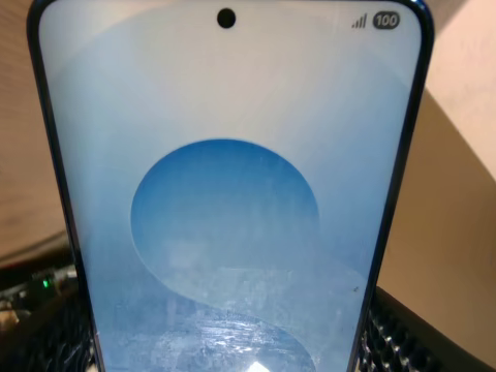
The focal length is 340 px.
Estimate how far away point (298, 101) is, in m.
0.066
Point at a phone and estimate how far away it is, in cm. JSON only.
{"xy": [230, 104], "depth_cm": 6.6}
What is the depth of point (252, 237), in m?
0.078
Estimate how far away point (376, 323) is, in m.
0.083
